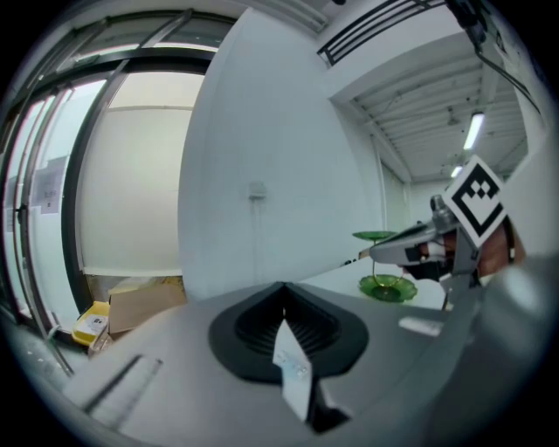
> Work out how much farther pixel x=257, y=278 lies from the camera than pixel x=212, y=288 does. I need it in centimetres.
12.2 centimetres.
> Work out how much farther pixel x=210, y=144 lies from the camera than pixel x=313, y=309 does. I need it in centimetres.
46.7 centimetres.
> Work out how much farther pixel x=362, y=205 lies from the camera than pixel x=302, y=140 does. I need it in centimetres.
43.1 centimetres.
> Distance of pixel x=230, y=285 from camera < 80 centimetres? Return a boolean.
True
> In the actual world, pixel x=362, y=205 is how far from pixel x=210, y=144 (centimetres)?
144.9 centimetres.
